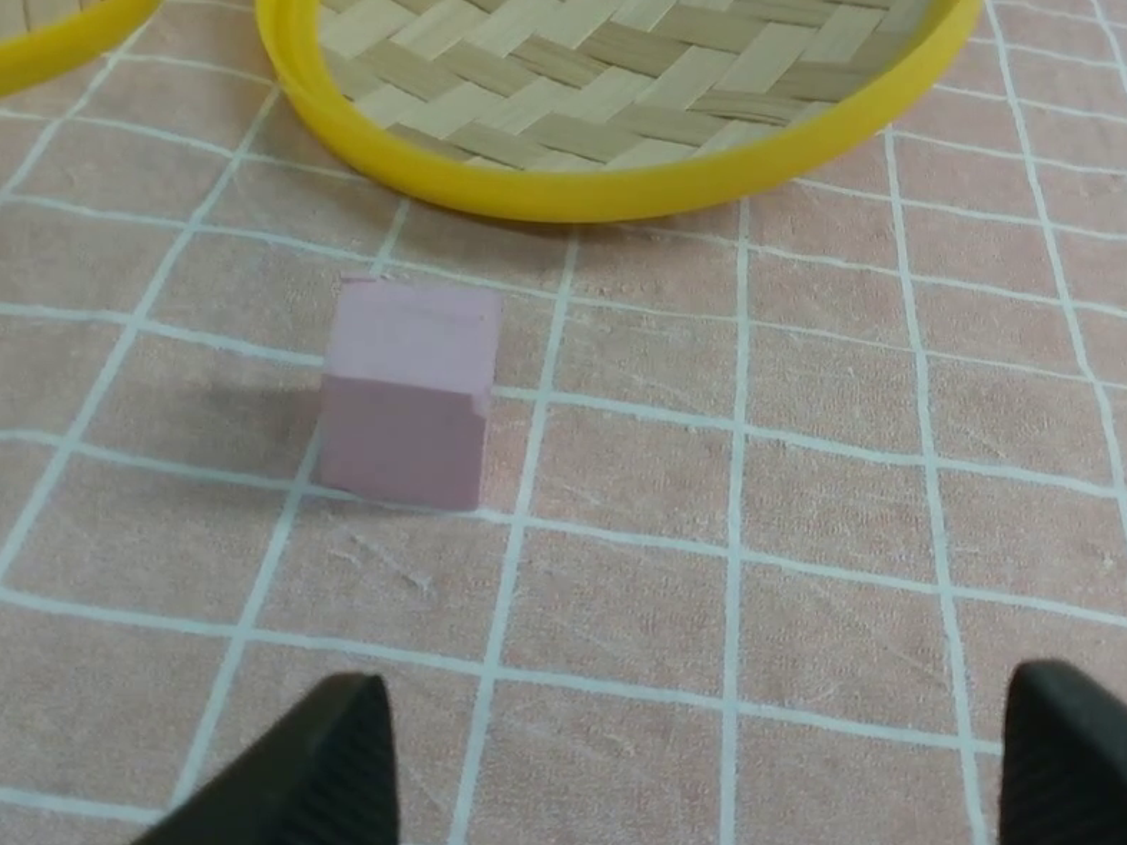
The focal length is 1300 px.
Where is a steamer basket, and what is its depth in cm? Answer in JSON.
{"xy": [574, 55], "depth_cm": 40.7}
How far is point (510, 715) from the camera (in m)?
0.25
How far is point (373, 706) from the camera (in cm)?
11.0
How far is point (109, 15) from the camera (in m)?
0.39
